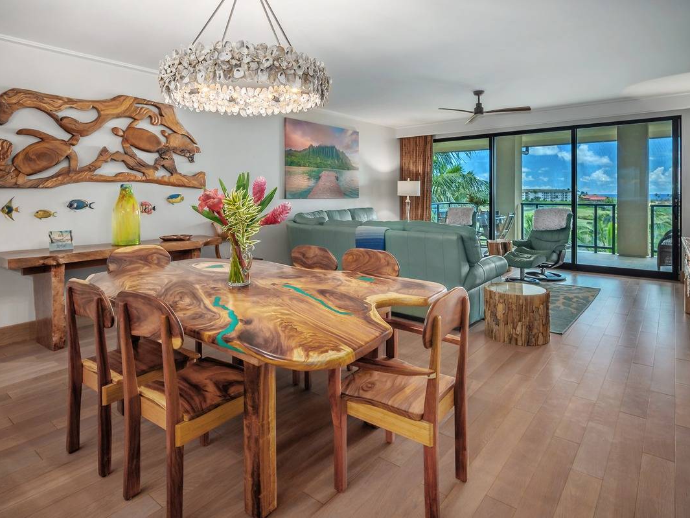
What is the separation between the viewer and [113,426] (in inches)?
85.2

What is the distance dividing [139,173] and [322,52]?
2079 millimetres

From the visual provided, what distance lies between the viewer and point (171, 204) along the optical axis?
4487 mm

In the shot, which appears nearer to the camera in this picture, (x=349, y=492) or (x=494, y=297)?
(x=349, y=492)

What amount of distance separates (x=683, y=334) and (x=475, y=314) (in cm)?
161

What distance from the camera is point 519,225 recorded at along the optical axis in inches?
275

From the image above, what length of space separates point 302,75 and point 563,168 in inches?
213

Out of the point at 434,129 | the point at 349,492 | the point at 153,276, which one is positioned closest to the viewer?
the point at 349,492

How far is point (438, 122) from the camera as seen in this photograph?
733 centimetres

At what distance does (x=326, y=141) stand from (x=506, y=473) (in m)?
5.34

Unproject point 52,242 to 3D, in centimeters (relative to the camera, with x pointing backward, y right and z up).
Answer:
(-335, -226, 13)

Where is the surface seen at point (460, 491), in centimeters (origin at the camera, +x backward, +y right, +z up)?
(-167, 44, -89)

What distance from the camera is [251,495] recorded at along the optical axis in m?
1.50

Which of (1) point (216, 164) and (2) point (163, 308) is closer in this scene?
(2) point (163, 308)

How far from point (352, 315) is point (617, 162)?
19.7 feet

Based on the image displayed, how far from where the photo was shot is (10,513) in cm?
157

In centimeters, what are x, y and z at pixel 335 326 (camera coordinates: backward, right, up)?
(-143, -3, -22)

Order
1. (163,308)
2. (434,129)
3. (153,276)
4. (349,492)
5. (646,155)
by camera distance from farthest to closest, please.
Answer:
(434,129)
(646,155)
(153,276)
(349,492)
(163,308)

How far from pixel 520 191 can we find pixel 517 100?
5.37 feet

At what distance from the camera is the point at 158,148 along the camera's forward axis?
430cm

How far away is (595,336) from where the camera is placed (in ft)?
11.4

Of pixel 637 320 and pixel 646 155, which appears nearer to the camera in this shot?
pixel 637 320

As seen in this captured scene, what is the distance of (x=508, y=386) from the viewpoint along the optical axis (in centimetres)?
259
